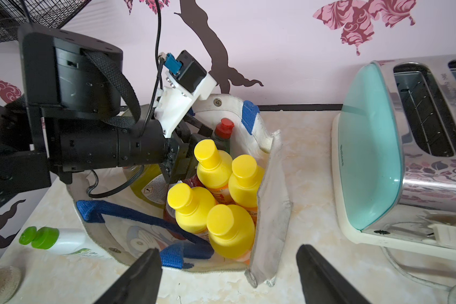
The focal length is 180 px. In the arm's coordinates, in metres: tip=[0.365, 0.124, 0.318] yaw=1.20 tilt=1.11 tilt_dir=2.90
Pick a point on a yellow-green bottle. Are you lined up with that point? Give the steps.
Yellow-green bottle: at (215, 160)
Going straight down, the gripper lands at: (269, 285)
Offset right in the image ≈ -0.039 m
Offset up in the image ≈ 0.115 m
Image right, in the arm's axes = (cos(yaw), sin(yaw)) = (cos(1.20), sin(1.20)) = (0.362, 0.932)
Image up, in the arm's axes = (-sin(yaw), cos(yaw)) = (-0.932, 0.362)
Move = offset right * image right + offset up * image up = -0.039 * (0.362, 0.932) + 0.115 * (-0.932, 0.362) = (-0.121, 0.005) m
Target = tip + move = (0.365, 0.124) + (-0.121, 0.005) = (0.244, 0.129) m
Length of the move = sqrt((-0.121)^2 + 0.005^2) = 0.121 m
Lined up (within 0.02 m)? 0.121 >= 0.02, so no
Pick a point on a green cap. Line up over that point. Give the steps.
Green cap: at (47, 235)
Going straight down, the gripper lands at: (269, 285)
Offset right in the image ≈ -0.334 m
Offset up in the image ≈ 0.054 m
Image right, in the arm's axes = (cos(yaw), sin(yaw)) = (cos(1.20), sin(1.20)) = (0.362, 0.932)
Image up, in the arm's axes = (-sin(yaw), cos(yaw)) = (-0.932, 0.362)
Move = offset right * image right + offset up * image up = -0.334 * (0.362, 0.932) + 0.054 * (-0.932, 0.362) = (-0.171, -0.292) m
Target = tip + move = (0.365, 0.124) + (-0.171, -0.292) = (0.194, -0.168) m
Length of the move = sqrt((-0.171)^2 + (-0.292)^2) = 0.338 m
Lined up before moving (within 0.02 m)? 0.338 >= 0.02, so no
